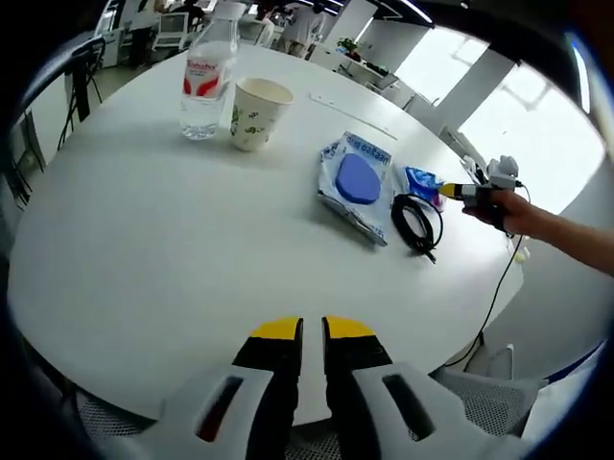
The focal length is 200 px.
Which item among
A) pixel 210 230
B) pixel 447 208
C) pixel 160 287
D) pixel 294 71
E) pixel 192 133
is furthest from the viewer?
pixel 294 71

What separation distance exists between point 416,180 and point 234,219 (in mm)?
343

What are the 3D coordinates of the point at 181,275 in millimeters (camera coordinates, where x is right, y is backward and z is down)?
(-105, -135, 38)

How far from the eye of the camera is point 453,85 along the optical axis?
2100mm

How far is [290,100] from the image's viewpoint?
7.80 inches

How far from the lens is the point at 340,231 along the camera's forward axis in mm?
233

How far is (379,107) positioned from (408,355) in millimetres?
840

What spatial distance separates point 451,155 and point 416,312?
1.239 m

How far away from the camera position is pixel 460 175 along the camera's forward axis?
2.749 ft

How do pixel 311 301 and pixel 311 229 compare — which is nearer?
pixel 311 301

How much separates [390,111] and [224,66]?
854mm

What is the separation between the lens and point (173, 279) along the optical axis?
0.130 m

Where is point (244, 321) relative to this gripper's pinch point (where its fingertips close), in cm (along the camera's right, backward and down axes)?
(-5.1, -1.6, 2.3)

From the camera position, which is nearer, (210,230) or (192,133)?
(210,230)

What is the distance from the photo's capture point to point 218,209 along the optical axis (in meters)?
0.180

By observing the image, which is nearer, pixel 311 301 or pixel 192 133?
pixel 311 301

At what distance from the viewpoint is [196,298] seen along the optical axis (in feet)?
0.434

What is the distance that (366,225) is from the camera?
0.230m

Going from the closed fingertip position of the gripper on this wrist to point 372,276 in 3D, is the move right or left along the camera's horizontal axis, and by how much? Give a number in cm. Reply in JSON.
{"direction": "right", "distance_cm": 7.1}

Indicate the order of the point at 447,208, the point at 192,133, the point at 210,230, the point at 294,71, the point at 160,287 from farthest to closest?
the point at 294,71
the point at 447,208
the point at 192,133
the point at 210,230
the point at 160,287

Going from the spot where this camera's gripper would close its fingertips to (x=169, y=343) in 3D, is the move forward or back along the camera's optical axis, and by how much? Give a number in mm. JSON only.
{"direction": "back", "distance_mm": 21}

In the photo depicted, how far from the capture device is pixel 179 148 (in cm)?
19.3

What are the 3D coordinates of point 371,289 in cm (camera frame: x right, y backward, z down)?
(6.5, -20.9, 6.8)

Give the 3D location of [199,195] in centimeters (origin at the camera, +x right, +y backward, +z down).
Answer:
(-11.3, -17.7, -3.3)

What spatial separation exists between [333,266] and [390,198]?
164 mm

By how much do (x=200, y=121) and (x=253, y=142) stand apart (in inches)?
2.88

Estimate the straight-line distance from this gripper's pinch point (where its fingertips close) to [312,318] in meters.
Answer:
0.051
